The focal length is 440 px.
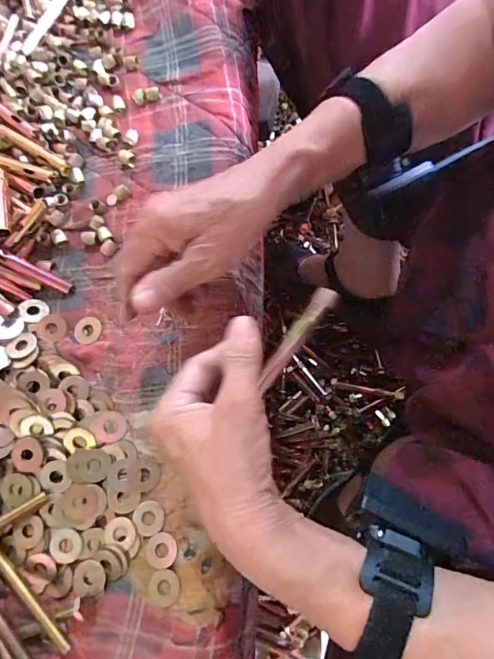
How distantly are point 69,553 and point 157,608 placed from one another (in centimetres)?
7.9

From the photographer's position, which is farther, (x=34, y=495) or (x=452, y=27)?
(x=34, y=495)

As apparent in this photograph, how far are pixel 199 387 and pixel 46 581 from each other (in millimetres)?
207

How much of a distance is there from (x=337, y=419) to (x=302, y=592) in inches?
18.13

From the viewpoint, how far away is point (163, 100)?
0.428m

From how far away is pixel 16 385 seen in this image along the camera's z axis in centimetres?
36.6

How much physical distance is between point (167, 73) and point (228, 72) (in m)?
0.062

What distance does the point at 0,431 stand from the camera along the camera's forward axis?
35.7 centimetres

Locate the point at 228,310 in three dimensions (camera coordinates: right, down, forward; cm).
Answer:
(-1.4, -1.6, 37.9)

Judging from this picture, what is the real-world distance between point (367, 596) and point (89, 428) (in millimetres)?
236

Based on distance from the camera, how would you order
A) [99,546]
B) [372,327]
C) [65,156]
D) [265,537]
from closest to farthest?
[265,537] → [99,546] → [65,156] → [372,327]

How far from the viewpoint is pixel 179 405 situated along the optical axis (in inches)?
10.35

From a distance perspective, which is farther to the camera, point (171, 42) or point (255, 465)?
point (171, 42)

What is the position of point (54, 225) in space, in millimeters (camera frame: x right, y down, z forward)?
(-172, -94, 416)

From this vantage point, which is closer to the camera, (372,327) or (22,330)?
(22,330)

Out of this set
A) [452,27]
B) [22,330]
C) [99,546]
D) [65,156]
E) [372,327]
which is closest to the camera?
[452,27]

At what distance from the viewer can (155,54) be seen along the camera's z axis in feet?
1.454

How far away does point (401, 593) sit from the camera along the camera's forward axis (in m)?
0.212

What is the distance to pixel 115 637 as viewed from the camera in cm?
32.3

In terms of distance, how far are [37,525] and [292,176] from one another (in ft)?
1.049

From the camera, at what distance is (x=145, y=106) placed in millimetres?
430

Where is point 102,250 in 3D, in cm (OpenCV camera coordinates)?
(-12.4, -6.9, 39.7)

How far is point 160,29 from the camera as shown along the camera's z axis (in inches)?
17.52
